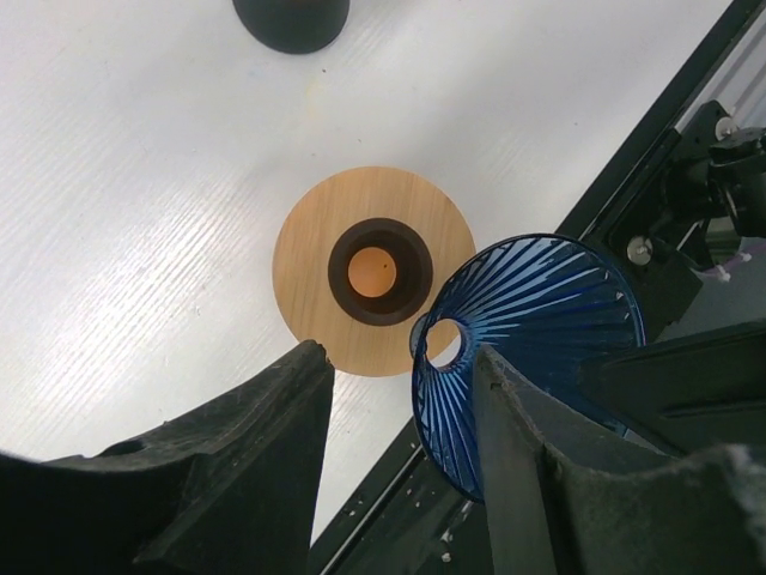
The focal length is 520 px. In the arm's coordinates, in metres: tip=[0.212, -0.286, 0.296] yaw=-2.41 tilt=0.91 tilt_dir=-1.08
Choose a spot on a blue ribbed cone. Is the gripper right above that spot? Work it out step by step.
Blue ribbed cone: at (537, 300)
Spot straight below the gripper: (333, 318)
Offset right in the picture: about 0.064 m
Offset up in the picture: about 0.013 m
Picture right, in the arm's axes = (cos(yaw), sin(yaw)) = (cos(-2.41), sin(-2.41)) = (-0.744, -0.668)
Picture up, in the arm's axes = (-sin(yaw), cos(yaw)) = (0.668, -0.744)
Move = offset right * picture right + offset up * picture up = 0.064 * (-0.744, -0.668) + 0.013 * (0.668, -0.744) = (-0.039, -0.052) m
New position = tip + move = (0.212, -0.286) + (-0.039, -0.052) = (0.173, -0.338) m
Distance to move = sqrt((-0.039)^2 + (-0.052)^2) = 0.065 m
Lined up (within 0.02 m)? 0.065 >= 0.02, so no
